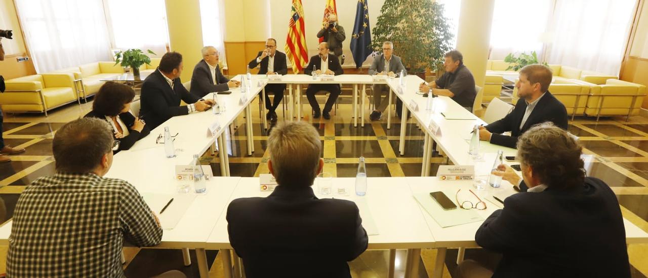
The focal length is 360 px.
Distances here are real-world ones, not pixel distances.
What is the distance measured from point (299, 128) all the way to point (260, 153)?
339cm

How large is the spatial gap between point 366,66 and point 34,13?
6705 millimetres

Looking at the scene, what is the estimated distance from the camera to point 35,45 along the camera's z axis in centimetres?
676

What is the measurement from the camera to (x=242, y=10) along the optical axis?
834 centimetres

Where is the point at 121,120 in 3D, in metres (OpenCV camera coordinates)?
(-1.48, -0.14, 2.64)

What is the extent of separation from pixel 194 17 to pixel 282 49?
318 cm

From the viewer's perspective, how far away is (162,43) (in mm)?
8969

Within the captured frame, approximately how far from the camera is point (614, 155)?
4.39 m

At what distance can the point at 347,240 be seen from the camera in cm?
114

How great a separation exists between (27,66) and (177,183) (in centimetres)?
676

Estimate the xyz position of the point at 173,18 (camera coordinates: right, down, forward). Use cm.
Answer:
(-232, -186, 556)

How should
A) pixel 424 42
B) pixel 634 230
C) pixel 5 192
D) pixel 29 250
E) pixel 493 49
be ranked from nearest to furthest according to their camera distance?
pixel 29 250 < pixel 634 230 < pixel 5 192 < pixel 424 42 < pixel 493 49

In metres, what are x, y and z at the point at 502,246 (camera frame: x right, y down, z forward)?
(0.66, 0.39, 1.32)

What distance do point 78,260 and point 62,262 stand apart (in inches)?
1.8

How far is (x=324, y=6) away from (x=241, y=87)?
176 inches

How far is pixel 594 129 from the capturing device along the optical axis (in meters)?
5.50

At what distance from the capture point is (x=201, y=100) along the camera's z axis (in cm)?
370

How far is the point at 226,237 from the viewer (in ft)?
5.20

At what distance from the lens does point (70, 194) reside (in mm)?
1209

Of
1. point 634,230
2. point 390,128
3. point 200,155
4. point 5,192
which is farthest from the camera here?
point 390,128

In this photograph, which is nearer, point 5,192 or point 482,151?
point 482,151
